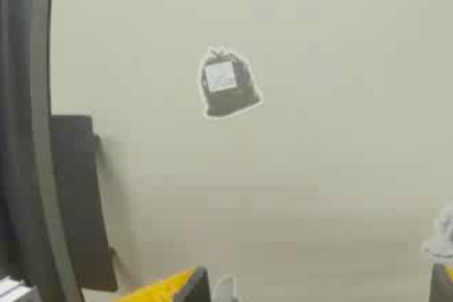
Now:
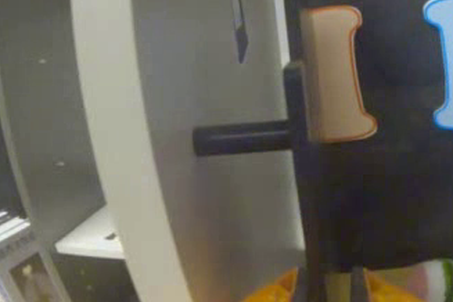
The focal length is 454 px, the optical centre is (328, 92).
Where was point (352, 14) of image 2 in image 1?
hidden
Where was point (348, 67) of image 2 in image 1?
hidden
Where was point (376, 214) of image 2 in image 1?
hidden
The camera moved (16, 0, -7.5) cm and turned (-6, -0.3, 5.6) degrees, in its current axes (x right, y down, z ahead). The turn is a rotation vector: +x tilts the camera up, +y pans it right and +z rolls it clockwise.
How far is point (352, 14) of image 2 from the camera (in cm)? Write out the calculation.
In image 1: hidden, so can't triangulate
Depth by eye ≈ 89.9 cm
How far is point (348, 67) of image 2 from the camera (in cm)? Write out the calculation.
In image 1: hidden, so can't triangulate
Depth by eye ≈ 92.2 cm
